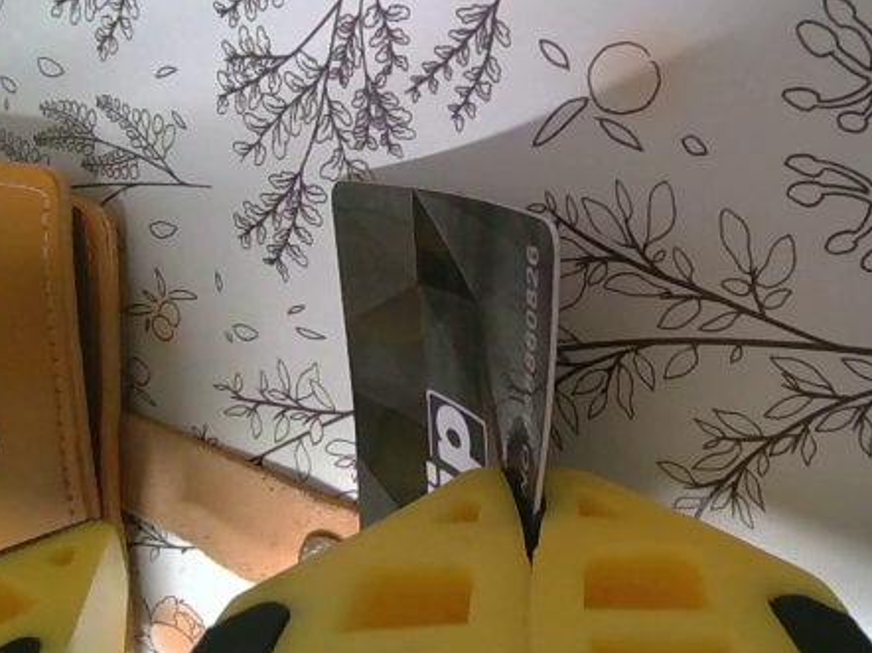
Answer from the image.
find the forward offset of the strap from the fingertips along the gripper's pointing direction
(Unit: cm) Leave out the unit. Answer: 3.4
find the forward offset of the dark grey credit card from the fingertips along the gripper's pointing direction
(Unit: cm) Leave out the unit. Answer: 1.5
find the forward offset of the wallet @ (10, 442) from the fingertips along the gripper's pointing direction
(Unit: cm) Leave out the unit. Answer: 4.3
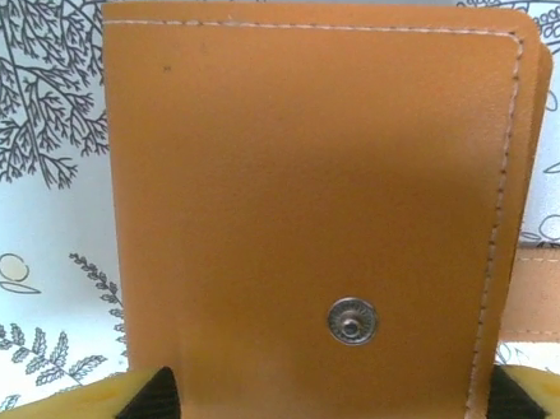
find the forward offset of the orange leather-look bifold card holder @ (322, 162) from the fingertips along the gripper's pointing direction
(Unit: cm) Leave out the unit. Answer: 0.5
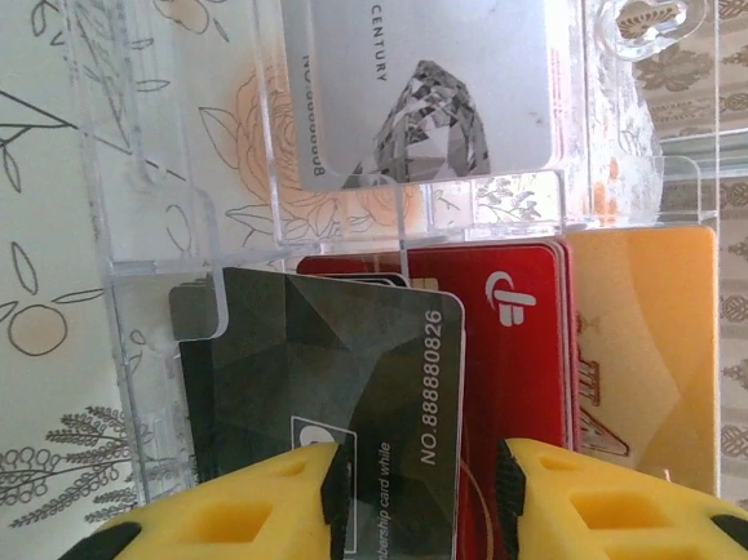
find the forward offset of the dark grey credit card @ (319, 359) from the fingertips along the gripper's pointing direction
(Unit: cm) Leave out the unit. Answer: 0.6
